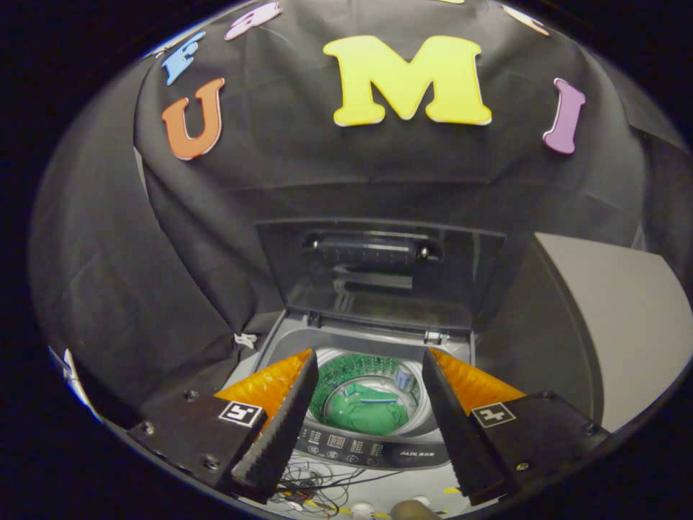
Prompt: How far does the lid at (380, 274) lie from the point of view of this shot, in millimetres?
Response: 344

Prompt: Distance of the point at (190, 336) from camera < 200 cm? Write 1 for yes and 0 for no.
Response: 1

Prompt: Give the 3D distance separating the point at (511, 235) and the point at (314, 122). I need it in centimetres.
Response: 63.5

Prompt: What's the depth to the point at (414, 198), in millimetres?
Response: 548

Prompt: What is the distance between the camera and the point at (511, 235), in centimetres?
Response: 54.1

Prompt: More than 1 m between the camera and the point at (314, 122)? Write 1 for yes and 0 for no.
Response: 0

